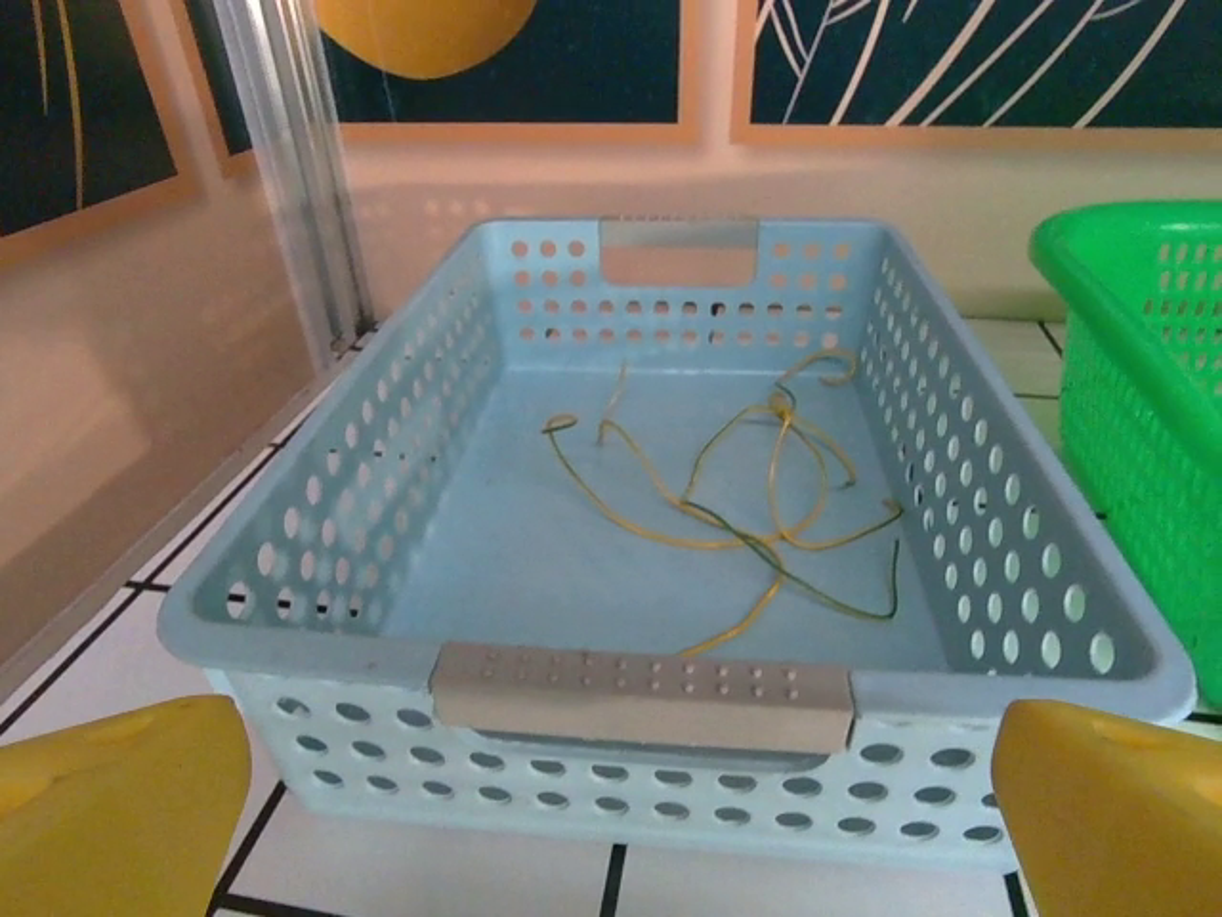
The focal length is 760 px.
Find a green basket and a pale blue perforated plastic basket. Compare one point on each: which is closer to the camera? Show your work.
Green basket: pixel (1135, 268), depth: about 32.9 cm
Pale blue perforated plastic basket: pixel (417, 526), depth: about 29.1 cm
Depths: 29.1 < 32.9
Closer to the camera: pale blue perforated plastic basket
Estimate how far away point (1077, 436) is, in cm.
31.1
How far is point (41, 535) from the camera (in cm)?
32.5
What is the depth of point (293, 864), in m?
0.197
